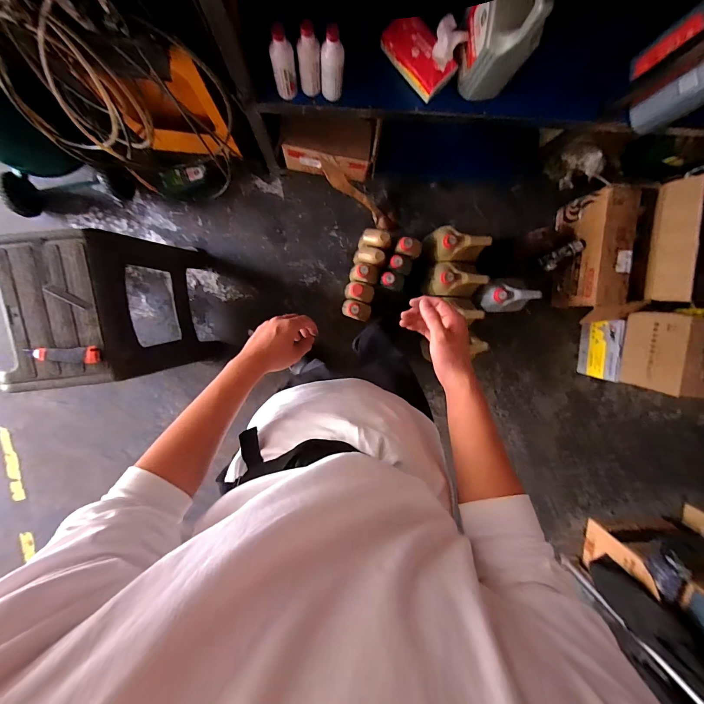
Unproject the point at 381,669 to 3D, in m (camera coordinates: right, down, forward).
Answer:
(0.016, 0.168, 0.174)

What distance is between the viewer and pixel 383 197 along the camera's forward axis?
1.379 meters

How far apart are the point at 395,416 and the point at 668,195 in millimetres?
1426

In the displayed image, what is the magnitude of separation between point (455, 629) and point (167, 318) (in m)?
1.470

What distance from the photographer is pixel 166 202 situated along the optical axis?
1274 millimetres

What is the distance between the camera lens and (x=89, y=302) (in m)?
0.743

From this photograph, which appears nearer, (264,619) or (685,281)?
(264,619)

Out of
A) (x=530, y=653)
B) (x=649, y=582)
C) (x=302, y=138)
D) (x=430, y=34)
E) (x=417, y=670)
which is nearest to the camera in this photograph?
(x=417, y=670)

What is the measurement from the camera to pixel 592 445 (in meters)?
1.586

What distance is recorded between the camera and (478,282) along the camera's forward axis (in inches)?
46.71

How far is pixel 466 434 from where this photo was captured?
17.26 inches

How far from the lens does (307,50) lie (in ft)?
2.318

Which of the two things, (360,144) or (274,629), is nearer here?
(274,629)

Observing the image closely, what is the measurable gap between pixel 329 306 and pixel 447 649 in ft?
4.156

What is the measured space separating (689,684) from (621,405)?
0.992 m

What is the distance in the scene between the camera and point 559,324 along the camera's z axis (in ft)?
4.763

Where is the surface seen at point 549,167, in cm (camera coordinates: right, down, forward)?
(79.3, -74.1, 131.0)

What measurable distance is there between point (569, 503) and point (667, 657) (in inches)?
22.63

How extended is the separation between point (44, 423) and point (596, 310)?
7.586 feet

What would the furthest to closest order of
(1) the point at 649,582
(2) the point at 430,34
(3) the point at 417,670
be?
1. (1) the point at 649,582
2. (2) the point at 430,34
3. (3) the point at 417,670

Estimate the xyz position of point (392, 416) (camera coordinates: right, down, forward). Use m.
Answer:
(0.059, 0.096, 0.483)

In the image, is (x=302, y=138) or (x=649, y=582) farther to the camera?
(x=649, y=582)

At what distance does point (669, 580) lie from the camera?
125.7 cm
